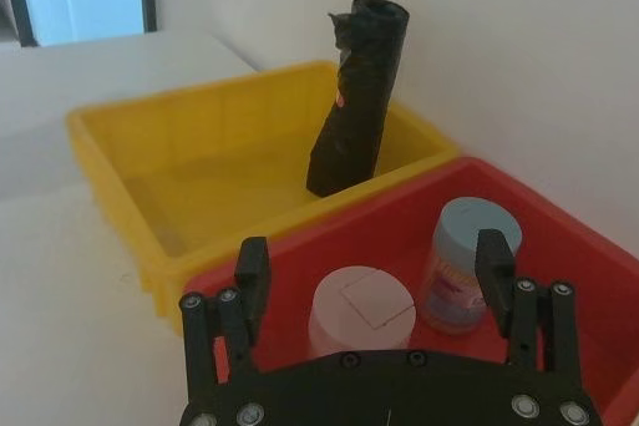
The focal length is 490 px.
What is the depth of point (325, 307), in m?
0.223
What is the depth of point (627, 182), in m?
0.301
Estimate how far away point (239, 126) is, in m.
0.438
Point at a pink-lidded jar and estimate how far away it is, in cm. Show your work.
Pixel: (363, 313)
Edge pixels: (312, 313), (412, 303)
Apparent span = sqrt((412 - 312)^2 + (313 - 303)^2) = 100 px
Physical span ≈ 4.7 cm
Depth = focal length * physical span / apparent span = 490 * 4.7 / 100 = 23.0 cm
